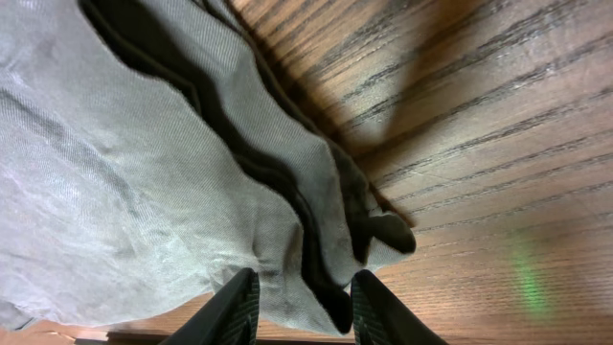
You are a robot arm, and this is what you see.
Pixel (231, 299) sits 7.1 cm from the camera.
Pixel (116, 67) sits 7.2 cm from the camera.
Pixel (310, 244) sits 10.1 cm from the camera.
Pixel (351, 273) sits 10.0 cm from the camera.
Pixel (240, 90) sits 7.2 cm from the camera.
